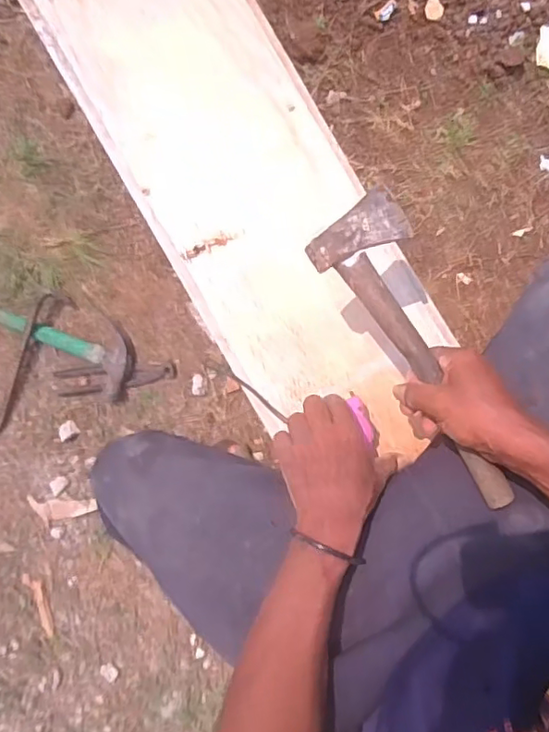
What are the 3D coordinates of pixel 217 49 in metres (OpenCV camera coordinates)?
(-0.056, -0.346, 0.661)

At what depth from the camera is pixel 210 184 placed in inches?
25.62

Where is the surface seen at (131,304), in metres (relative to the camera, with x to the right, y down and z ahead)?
(-0.243, -0.109, 1.086)

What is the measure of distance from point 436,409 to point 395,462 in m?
0.112

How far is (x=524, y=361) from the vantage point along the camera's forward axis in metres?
0.553

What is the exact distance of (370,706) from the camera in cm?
44.4

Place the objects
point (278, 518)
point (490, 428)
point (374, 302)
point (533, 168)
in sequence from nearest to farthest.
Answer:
point (490, 428) < point (374, 302) < point (278, 518) < point (533, 168)

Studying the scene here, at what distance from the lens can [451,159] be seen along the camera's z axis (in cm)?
91.5

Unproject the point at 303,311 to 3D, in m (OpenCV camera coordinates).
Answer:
(0.036, -0.059, 0.633)

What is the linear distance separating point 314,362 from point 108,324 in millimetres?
568

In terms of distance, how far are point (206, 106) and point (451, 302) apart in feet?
1.574

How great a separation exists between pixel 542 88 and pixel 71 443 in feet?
3.285

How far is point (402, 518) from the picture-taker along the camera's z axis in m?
0.511

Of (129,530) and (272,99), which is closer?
(129,530)

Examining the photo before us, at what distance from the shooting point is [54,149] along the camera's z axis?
1.122 metres

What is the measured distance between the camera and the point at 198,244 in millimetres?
635

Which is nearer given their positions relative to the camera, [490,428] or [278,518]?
[490,428]

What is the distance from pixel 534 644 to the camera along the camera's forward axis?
0.348 metres

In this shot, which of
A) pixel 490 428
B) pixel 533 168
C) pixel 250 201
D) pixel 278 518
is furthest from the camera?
pixel 533 168

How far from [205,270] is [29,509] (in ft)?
2.430

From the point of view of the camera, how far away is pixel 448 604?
429mm

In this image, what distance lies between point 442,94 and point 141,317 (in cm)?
63.1
